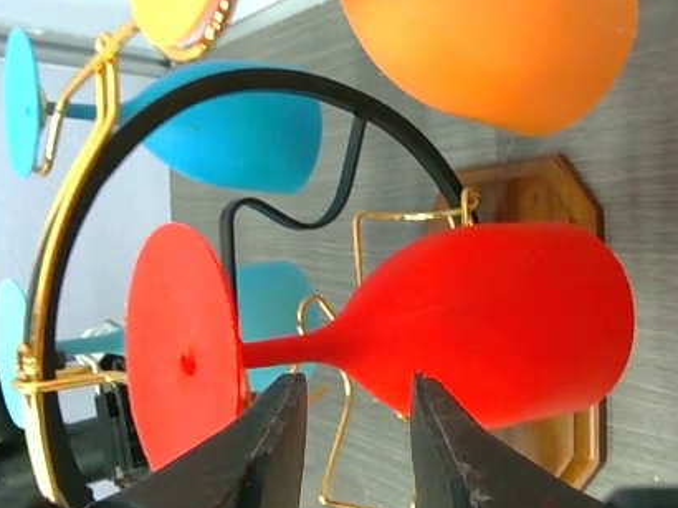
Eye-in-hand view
Measured from the camera, the point at (x=171, y=493) is 78 millimeters away.
The range from the camera to the point at (x=548, y=392) is 226 millimeters.
Between the point at (x=667, y=100) and the point at (x=60, y=10), the lens is nearest to the point at (x=667, y=100).
